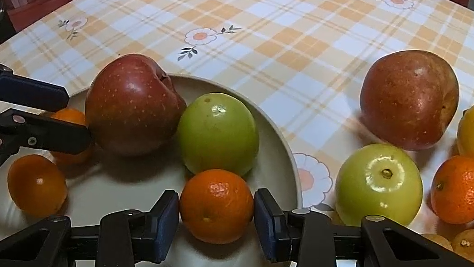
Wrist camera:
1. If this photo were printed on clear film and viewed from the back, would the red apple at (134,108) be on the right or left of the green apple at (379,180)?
right
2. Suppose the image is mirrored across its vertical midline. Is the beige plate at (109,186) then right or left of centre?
right
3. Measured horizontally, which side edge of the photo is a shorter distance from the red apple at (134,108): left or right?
left
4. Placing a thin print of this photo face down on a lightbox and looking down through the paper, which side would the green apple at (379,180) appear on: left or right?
left
